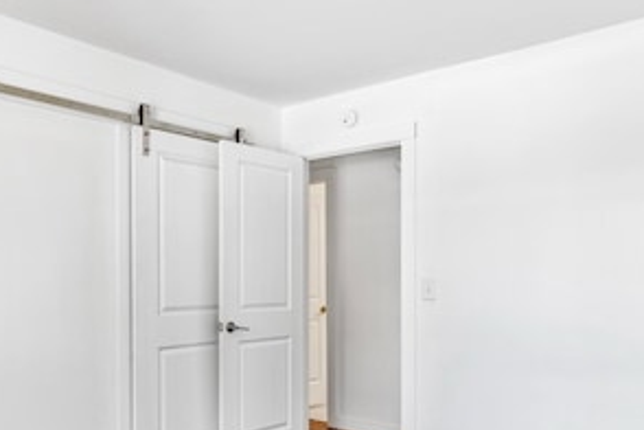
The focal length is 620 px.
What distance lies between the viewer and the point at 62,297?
2.87m

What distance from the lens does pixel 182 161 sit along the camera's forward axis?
3577 mm

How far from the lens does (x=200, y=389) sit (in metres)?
3.53

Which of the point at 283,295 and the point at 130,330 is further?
the point at 283,295

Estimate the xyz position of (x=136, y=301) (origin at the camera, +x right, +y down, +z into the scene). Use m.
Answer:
(-1.02, 0.47, 3.21)

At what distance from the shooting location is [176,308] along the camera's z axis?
343 centimetres

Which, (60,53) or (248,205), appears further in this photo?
(248,205)

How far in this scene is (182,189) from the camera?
3551mm

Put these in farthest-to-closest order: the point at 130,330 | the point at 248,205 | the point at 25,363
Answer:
the point at 248,205 > the point at 130,330 > the point at 25,363

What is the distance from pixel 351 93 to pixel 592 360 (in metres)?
2.10

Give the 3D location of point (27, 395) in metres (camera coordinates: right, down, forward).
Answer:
(-1.40, 0.85, 2.67)

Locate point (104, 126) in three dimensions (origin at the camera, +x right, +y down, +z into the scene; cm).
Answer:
(-116, -46, 319)

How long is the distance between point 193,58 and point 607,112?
6.83 feet

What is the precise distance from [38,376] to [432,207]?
2343 millimetres

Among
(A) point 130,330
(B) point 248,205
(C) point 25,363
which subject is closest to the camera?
(C) point 25,363

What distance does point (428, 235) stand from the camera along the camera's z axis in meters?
3.71

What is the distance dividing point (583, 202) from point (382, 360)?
2206 millimetres

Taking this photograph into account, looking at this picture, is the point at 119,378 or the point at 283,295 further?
the point at 283,295

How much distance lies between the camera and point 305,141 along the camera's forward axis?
4.29 meters

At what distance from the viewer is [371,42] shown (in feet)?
10.9

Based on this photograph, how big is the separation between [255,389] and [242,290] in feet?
2.08

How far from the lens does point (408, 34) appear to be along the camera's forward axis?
3.25 metres

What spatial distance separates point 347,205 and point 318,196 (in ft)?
0.84
